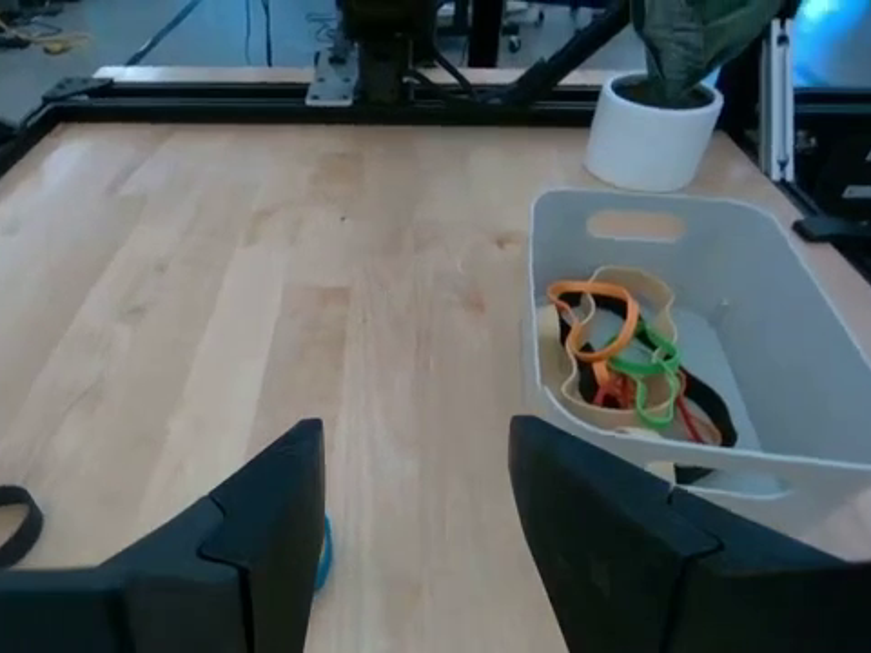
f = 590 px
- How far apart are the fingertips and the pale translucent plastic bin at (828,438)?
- 25.1 centimetres.
